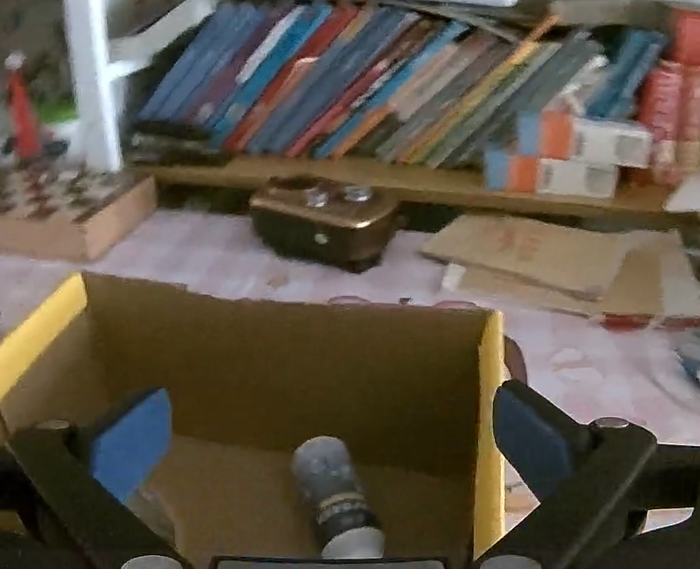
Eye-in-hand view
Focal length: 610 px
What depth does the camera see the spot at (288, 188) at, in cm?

approx. 59.9 centimetres

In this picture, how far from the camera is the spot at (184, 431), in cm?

approx. 37.9 centimetres

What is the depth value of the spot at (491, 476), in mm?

approx. 210 millimetres

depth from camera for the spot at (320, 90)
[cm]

approx. 68.9 centimetres

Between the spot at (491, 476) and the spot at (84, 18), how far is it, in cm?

approx. 65.0 centimetres

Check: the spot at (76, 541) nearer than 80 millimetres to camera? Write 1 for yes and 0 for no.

1

